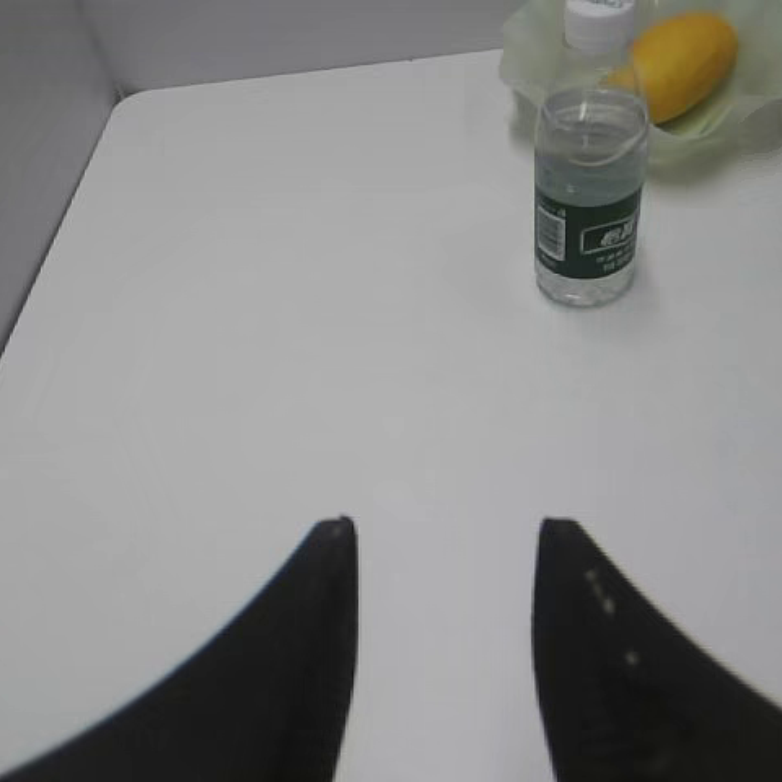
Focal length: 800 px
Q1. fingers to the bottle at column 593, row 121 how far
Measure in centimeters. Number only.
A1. 32.3

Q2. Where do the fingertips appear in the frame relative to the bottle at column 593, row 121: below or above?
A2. below

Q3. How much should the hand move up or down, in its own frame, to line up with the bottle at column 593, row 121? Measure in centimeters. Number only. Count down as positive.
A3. -4.5

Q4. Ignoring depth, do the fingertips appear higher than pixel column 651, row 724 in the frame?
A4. yes

